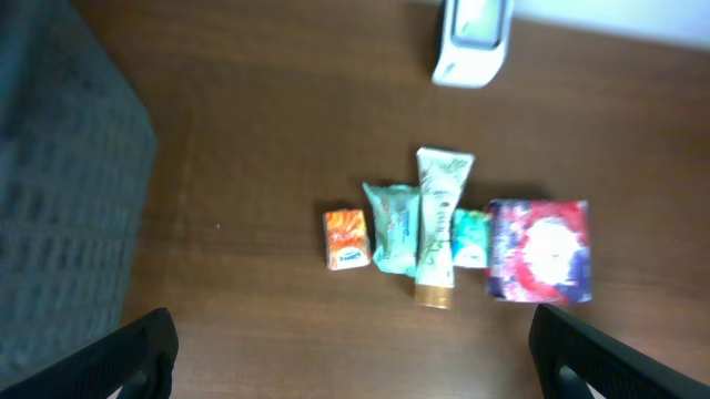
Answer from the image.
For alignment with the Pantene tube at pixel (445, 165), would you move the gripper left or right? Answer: right
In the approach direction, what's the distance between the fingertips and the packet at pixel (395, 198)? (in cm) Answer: 35.9 centimetres
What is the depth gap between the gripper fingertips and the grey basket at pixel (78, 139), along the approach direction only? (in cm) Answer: 21.0 centimetres
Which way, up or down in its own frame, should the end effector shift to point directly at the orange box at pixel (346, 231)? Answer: down
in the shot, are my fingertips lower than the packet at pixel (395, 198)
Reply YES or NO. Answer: YES
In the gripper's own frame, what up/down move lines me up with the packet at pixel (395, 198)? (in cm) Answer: 13.6 centimetres down
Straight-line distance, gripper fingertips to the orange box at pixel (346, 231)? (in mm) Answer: 376 millimetres
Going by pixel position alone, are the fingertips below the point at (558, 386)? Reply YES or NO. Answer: NO
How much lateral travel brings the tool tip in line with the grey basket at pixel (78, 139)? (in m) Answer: 0.225 metres left
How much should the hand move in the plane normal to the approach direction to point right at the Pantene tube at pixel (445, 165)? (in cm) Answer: 12.3 centimetres right and 10.4 centimetres down
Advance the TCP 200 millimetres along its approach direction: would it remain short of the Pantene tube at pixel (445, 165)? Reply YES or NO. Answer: YES
